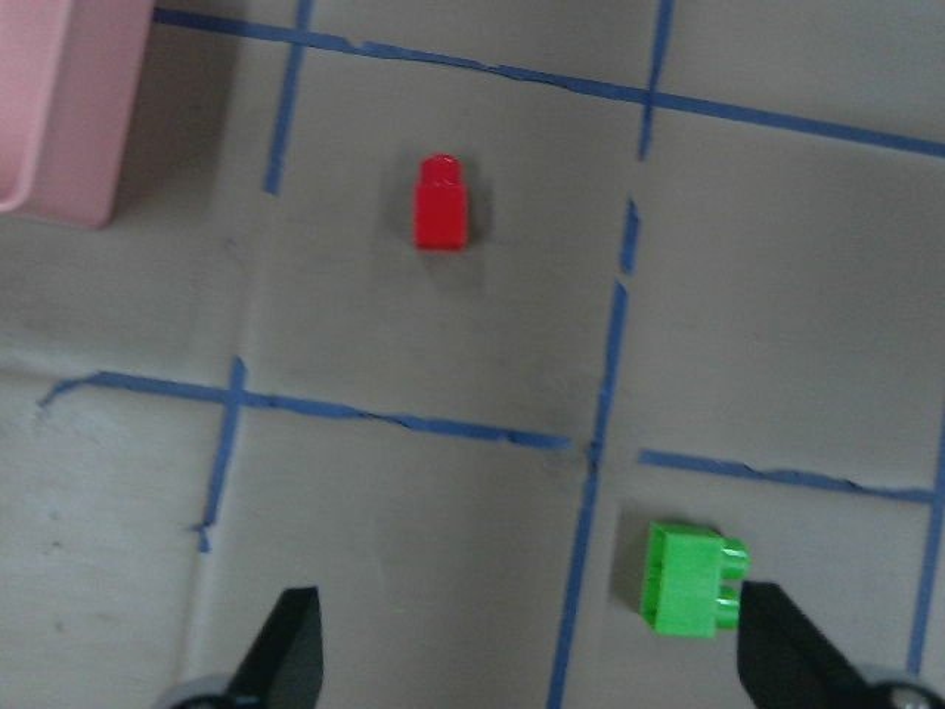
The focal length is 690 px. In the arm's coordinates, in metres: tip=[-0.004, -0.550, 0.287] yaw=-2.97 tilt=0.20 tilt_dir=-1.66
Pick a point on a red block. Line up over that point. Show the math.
Red block: pixel (440, 214)
Spot straight below the gripper: (473, 478)
Offset right in the picture ≈ -0.018 m
Offset up in the picture ≈ 0.164 m
Picture right, in the arm's axes = (cos(yaw), sin(yaw)) = (cos(-2.97), sin(-2.97)) = (-0.985, -0.171)
Picture up, in the arm's axes = (-sin(yaw), cos(yaw)) = (0.171, -0.985)
Move = offset right · picture right + offset up · picture up = -0.018 · (-0.985, -0.171) + 0.164 · (0.171, -0.985) = (0.046, -0.158) m
New position = tip + move = (-0.004, -0.550) + (0.046, -0.158) = (0.042, -0.708) m
Distance to move = √(0.046² + (-0.158)²) = 0.165 m
Lined up to begin with (within 0.02 m)? 0.165 ≥ 0.02, so no
